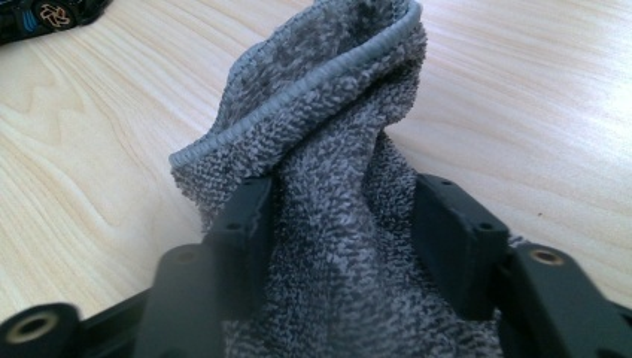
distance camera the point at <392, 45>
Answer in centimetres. 8.7 centimetres
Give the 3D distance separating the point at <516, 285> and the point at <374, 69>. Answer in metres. 0.061 metres
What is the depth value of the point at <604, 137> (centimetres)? 14.4 centimetres
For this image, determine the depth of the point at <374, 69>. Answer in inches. 3.5 inches
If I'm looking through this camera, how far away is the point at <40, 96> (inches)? 7.8 inches
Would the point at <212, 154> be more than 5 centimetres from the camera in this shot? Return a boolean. True
